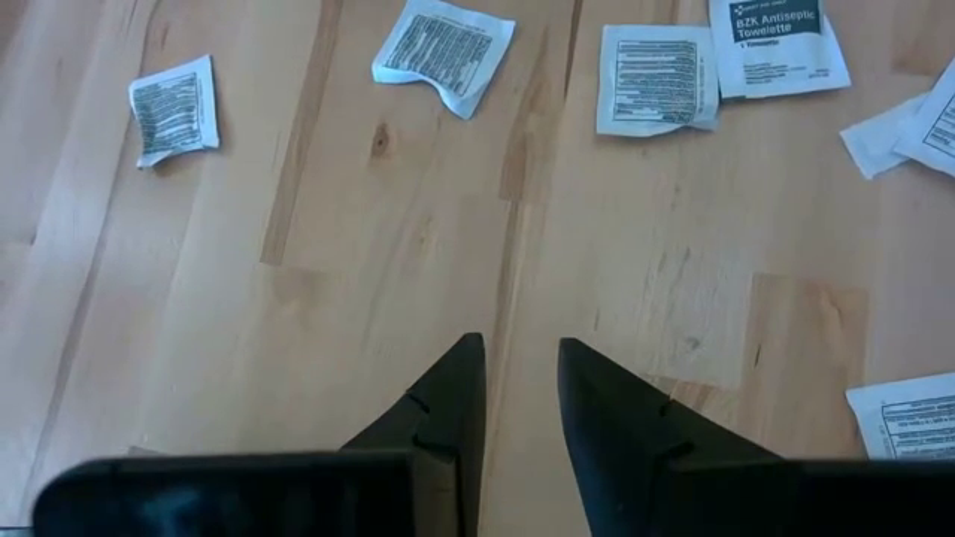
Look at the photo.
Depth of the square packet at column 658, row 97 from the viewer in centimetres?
Approx. 21.1 cm
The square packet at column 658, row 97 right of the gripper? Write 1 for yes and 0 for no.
1
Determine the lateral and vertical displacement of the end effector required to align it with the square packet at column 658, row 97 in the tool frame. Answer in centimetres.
Right by 6.7 cm / up by 5.6 cm
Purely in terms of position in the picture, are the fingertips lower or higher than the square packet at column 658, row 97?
Lower
